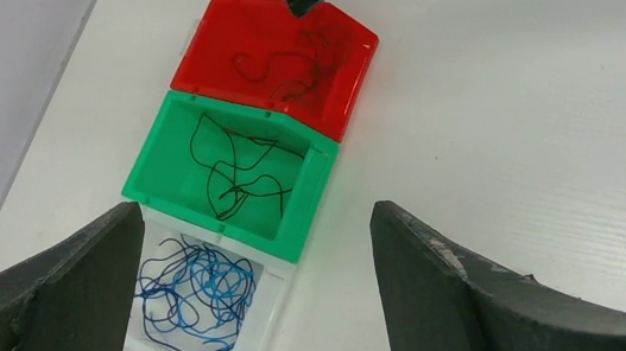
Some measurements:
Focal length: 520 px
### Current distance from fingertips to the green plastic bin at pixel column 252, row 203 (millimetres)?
around 383 mm

